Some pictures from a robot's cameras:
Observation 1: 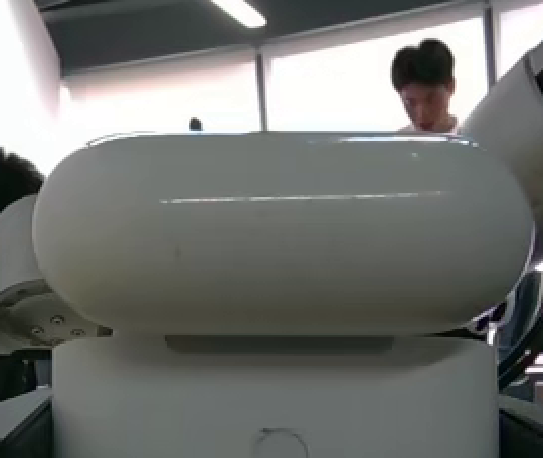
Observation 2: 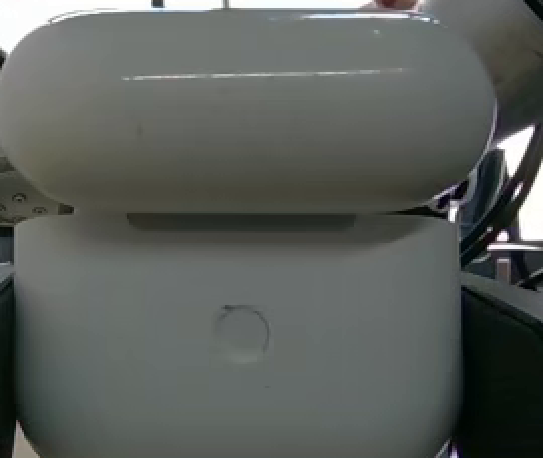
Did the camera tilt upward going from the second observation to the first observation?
Yes.
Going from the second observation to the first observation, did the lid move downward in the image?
Yes.
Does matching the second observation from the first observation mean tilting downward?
Yes.
